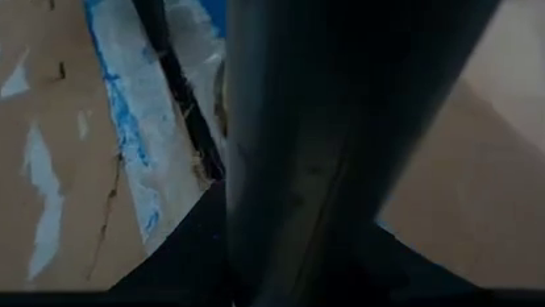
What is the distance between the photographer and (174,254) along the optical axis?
0.067 m

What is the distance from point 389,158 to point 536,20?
459 millimetres

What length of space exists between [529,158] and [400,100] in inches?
13.10

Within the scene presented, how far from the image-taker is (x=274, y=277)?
2.84 inches

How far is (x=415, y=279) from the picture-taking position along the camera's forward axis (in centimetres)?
6.4

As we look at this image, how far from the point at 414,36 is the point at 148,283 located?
45mm

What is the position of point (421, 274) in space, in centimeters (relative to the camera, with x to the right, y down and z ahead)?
(2.1, 1.7, 6.6)

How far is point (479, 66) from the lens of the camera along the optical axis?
0.394m

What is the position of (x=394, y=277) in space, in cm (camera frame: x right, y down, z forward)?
(1.7, 1.7, 6.4)

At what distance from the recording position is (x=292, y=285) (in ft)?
0.242

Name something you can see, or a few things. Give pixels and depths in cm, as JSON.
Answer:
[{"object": "dark tube", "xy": [353, 82], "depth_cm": 4.4}]

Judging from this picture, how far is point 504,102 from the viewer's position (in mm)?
369

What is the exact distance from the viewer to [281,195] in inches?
2.29

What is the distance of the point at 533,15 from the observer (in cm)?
43.0

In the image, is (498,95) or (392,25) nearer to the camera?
(392,25)

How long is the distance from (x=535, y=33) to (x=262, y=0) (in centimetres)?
45.7

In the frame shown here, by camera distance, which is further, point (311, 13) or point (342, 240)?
point (342, 240)
